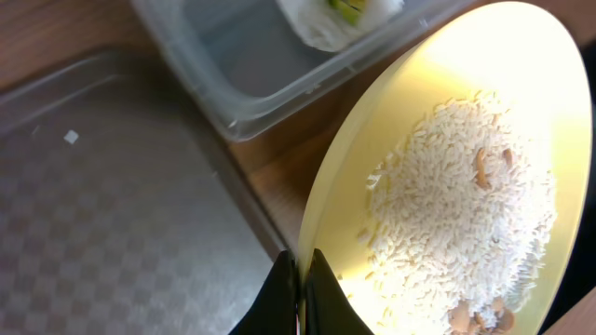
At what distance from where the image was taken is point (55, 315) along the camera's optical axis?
20.8 centimetres

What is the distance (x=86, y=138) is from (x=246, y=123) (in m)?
0.113

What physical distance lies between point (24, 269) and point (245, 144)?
6.81 inches

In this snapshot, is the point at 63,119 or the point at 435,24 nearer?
the point at 63,119

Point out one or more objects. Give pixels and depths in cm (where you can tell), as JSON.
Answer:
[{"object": "white napkin", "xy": [320, 22], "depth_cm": 21.6}, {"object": "yellow plate", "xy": [466, 58]}]

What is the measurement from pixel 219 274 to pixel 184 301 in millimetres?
31

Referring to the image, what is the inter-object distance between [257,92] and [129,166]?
0.109 m

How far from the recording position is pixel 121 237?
21.7 centimetres

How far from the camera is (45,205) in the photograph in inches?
8.15

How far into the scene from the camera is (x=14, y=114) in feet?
0.666

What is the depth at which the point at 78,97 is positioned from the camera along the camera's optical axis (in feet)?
0.693

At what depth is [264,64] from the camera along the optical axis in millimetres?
238

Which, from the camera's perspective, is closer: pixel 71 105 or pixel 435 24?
pixel 71 105

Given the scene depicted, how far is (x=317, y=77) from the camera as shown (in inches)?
9.71

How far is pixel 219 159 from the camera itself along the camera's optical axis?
0.231 m

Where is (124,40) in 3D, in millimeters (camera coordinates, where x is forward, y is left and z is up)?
(218, 125, 92)

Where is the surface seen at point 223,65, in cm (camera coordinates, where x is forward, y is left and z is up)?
(23.2, 5.5, 7.7)
